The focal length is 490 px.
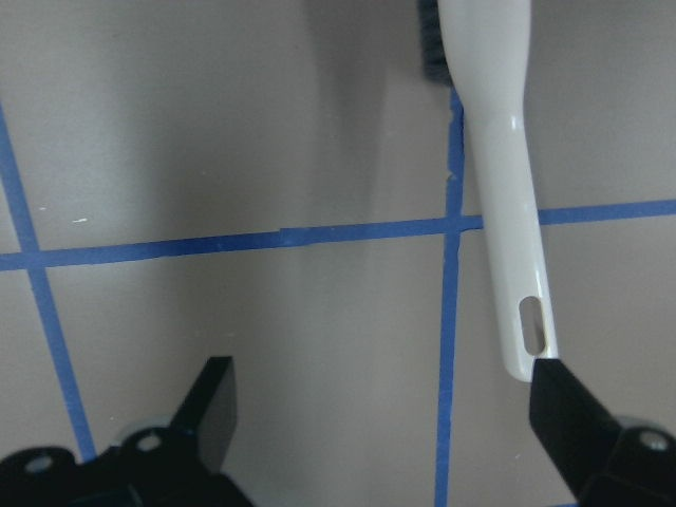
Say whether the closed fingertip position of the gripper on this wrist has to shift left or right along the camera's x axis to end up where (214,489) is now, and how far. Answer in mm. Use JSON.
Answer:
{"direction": "left", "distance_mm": 33}

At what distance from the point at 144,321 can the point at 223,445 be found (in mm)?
187

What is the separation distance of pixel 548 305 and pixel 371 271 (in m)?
0.108

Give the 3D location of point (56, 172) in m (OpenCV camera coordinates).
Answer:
(-0.153, -0.042, 0.259)

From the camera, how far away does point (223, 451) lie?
0.431 ft

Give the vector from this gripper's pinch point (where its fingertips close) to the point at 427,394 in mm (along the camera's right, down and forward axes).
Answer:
(44, 59, 179)

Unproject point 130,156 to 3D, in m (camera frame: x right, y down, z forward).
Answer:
(-0.114, -0.050, 0.261)

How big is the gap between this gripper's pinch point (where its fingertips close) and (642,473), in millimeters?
82

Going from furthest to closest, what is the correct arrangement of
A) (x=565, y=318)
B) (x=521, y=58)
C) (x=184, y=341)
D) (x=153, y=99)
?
(x=565, y=318) → (x=184, y=341) → (x=153, y=99) → (x=521, y=58)

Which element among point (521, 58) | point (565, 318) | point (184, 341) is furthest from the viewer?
point (565, 318)

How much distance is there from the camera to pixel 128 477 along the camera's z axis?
9.0cm

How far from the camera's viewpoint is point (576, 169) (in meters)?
0.292

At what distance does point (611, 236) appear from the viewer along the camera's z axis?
31.0 cm

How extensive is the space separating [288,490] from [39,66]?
30.6 centimetres

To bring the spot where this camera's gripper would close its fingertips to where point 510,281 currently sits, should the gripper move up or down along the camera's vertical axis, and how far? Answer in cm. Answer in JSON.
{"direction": "up", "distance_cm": 2.5}

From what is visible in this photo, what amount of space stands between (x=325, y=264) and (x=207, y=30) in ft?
0.459

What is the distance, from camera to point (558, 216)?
0.301 metres

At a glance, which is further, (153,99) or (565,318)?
(565,318)

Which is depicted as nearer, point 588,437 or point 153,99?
point 588,437

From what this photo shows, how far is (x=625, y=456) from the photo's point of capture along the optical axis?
0.095 meters

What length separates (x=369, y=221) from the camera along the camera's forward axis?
11.36 inches

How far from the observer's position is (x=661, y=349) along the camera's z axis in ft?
1.138

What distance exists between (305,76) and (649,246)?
0.788ft

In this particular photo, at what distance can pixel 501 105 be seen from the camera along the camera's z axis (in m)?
0.215

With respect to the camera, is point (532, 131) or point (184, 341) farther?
point (184, 341)

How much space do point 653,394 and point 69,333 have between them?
15.74 inches

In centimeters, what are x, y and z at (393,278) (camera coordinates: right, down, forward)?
(2.9, 1.6, 30.4)
